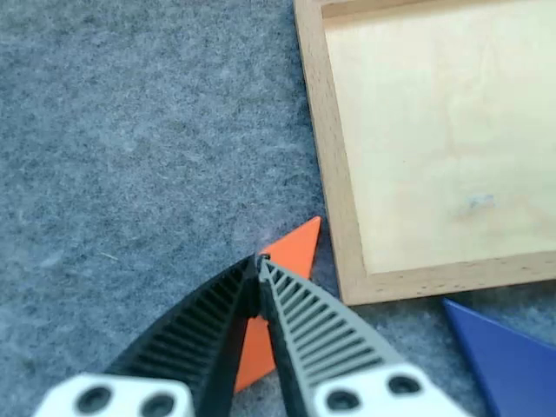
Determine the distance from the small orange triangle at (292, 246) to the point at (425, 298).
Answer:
5.0 centimeters
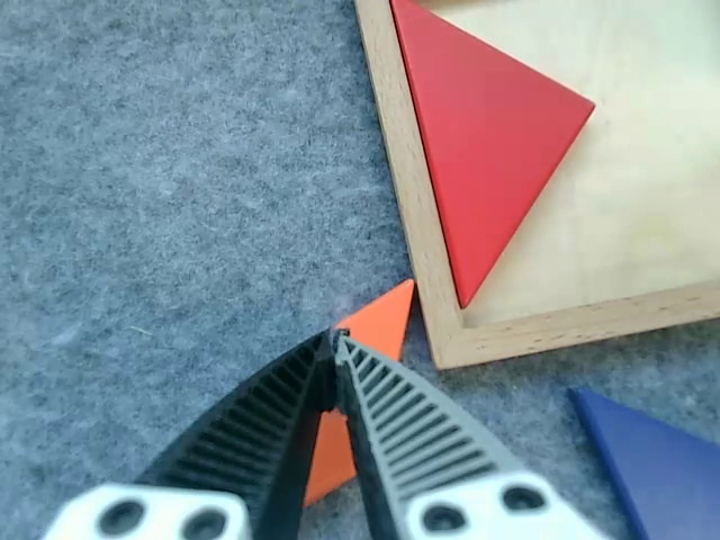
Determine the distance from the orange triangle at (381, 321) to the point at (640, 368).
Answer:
7.1 centimeters
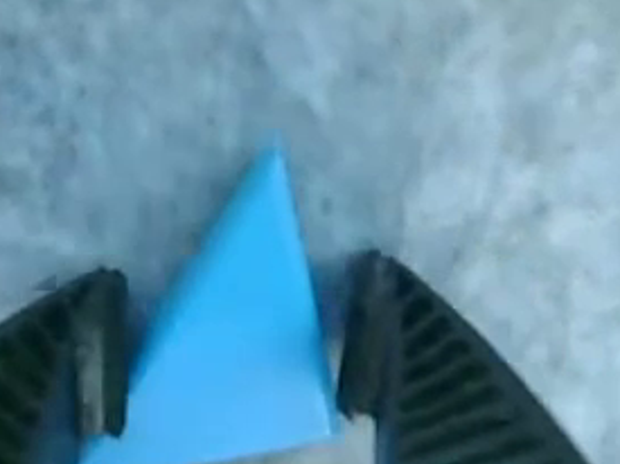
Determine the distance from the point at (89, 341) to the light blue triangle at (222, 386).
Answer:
1.7 centimeters
